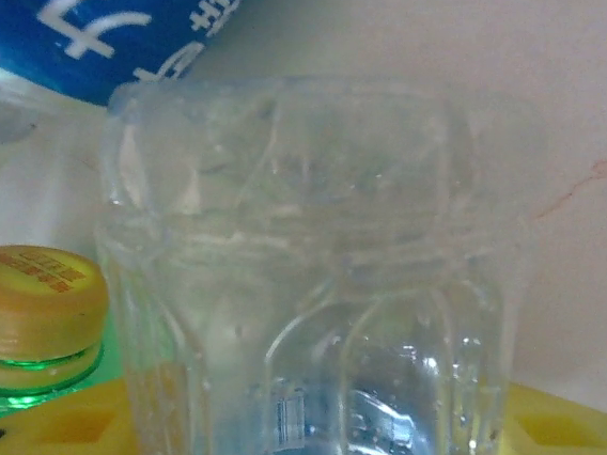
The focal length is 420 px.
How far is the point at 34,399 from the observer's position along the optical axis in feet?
0.278

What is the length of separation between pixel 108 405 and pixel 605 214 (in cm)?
10.4

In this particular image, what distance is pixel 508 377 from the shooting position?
9.8 centimetres

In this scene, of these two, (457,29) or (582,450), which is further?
(457,29)

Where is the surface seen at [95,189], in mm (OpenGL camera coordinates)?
(-53, 10, -109)

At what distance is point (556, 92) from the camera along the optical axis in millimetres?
82

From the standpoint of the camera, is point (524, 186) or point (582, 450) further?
point (524, 186)

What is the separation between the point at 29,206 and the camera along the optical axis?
0.374 ft

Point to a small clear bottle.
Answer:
(315, 270)

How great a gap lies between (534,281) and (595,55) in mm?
47

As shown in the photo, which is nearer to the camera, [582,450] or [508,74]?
[582,450]

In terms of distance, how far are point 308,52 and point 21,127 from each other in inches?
2.99

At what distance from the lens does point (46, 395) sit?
3.38 inches

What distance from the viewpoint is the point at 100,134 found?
0.344ft

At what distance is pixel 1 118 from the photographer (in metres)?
0.109

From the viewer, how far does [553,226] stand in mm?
88

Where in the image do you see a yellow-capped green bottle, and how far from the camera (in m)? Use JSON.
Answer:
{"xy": [36, 313], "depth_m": 0.082}

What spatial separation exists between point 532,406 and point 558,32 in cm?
7.0

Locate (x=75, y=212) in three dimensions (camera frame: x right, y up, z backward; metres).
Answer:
(-0.060, 0.004, -0.111)
